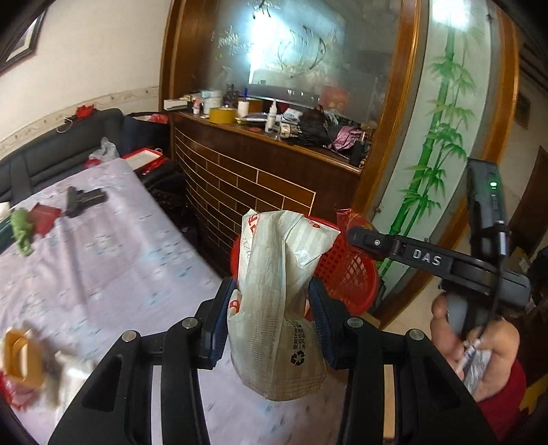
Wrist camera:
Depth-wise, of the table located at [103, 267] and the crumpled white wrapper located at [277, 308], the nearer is the crumpled white wrapper.
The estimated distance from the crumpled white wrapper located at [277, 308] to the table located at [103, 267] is 0.317 meters.
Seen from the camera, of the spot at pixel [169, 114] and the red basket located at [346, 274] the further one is the spot at pixel [169, 114].
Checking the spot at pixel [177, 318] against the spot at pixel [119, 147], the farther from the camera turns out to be the spot at pixel [119, 147].
